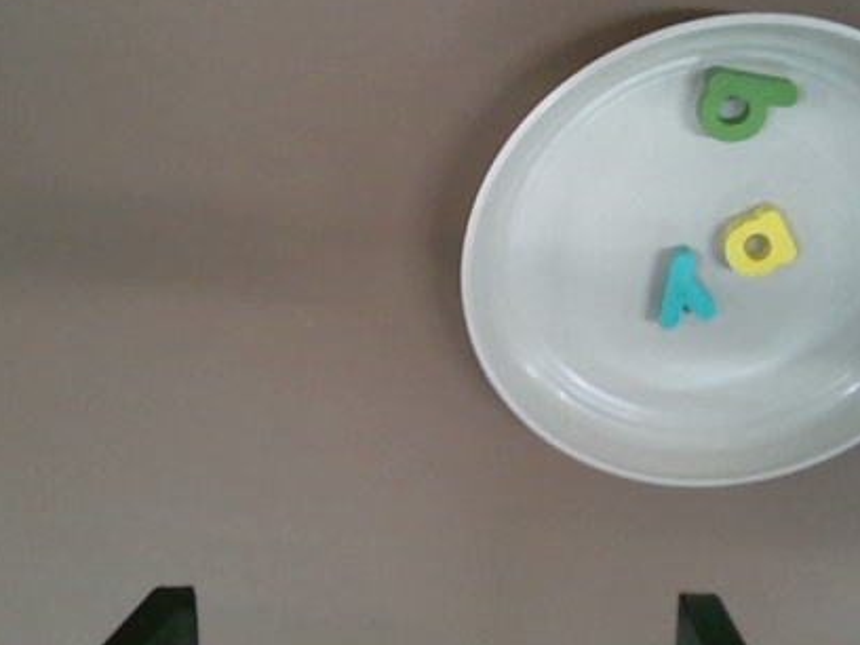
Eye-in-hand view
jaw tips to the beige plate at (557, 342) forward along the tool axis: 7.3 in
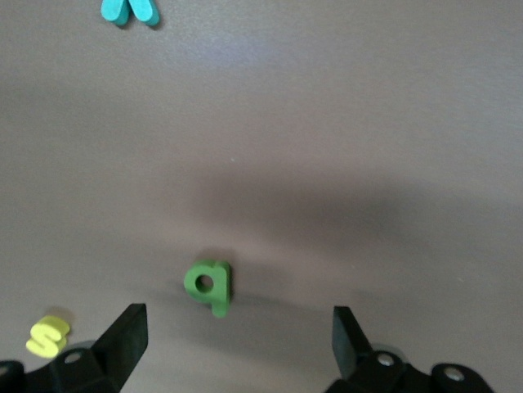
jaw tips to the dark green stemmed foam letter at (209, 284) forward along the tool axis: 0.7 in
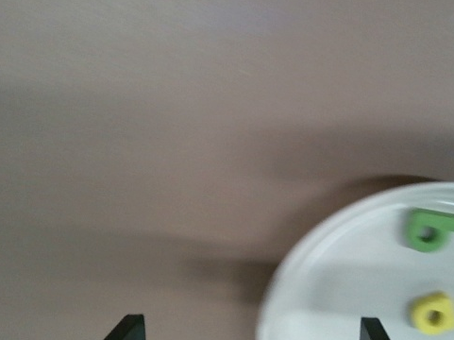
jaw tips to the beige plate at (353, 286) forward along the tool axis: 2.6 in
